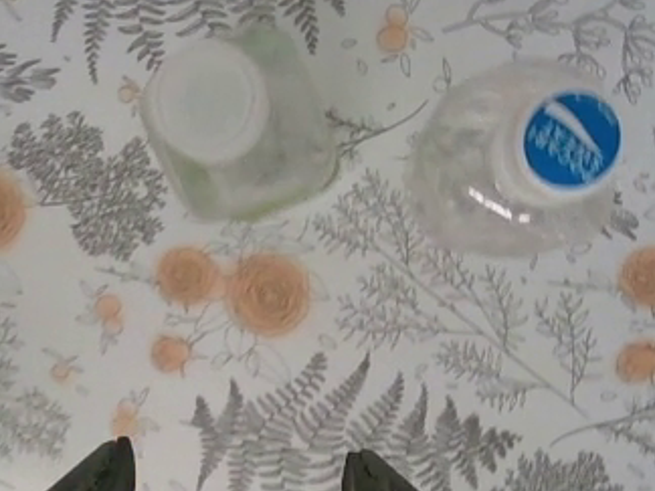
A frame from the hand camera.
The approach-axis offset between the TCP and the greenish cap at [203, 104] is 0.114 meters.
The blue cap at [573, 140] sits 0.126 meters from the gripper's fingertips.
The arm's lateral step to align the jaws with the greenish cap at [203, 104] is 0.011 meters to the left.
